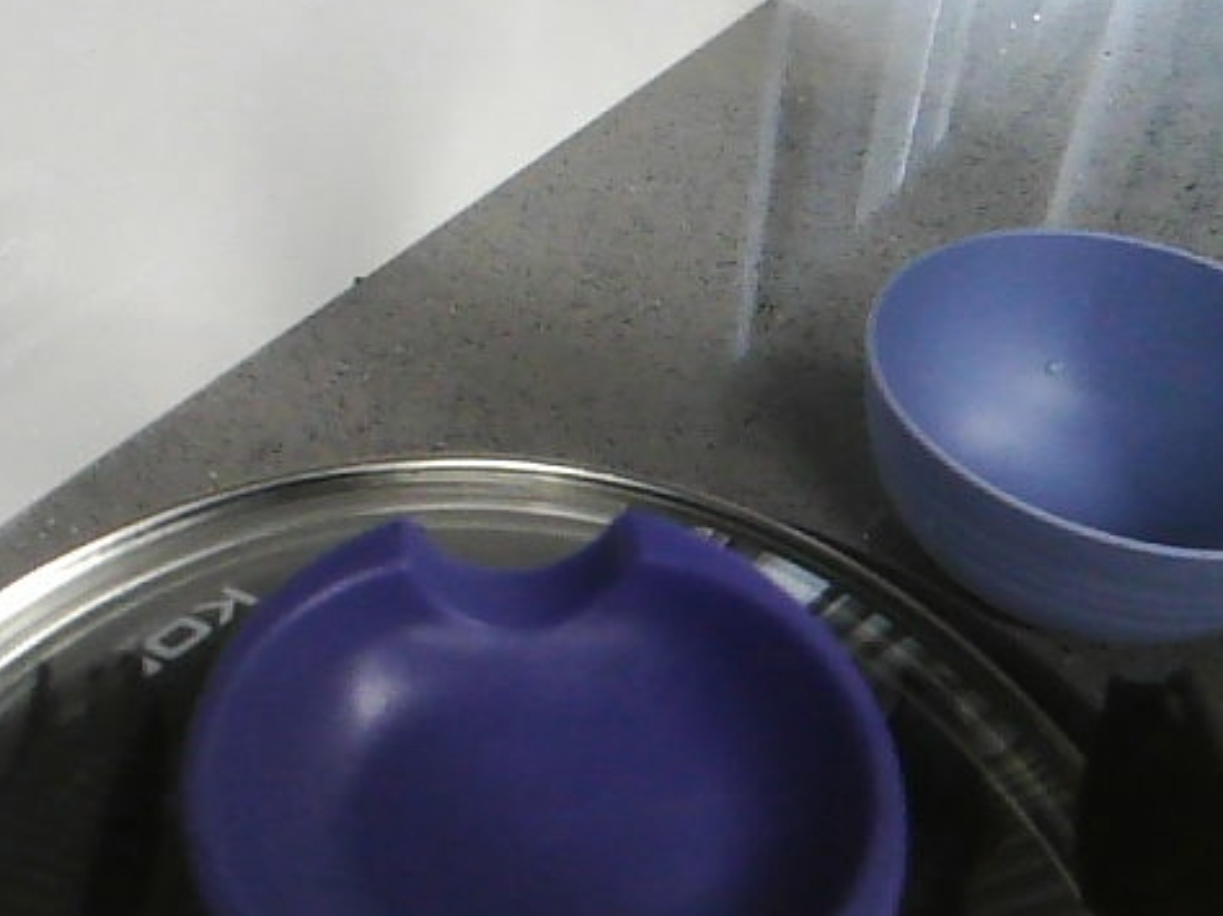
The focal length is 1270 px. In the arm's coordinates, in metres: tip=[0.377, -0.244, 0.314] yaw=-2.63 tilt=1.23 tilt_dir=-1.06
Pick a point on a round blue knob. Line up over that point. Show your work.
Round blue knob: pixel (544, 806)
Where the gripper would land: (630, 762)
Error right in the image ~ -0.007 m
Error up in the image ~ -0.005 m
Image right, in the arm's axes = (cos(yaw), sin(yaw)) = (cos(-2.63), sin(-2.63)) = (-0.872, -0.490)
Image up, in the arm's axes = (-sin(yaw), cos(yaw)) = (0.490, -0.872)
Move = error right * image right + error up * image up = -0.007 * (-0.872, -0.490) + (-0.005) * (0.490, -0.872) = (0.004, 0.008) m
Target = tip + move = (0.377, -0.244) + (0.004, 0.008) = (0.381, -0.236) m
Distance to move = sqrt(0.004**2 + 0.008**2) = 0.009 m
Already lined up (within 0.02 m)? 0.009 < 0.02, so yes
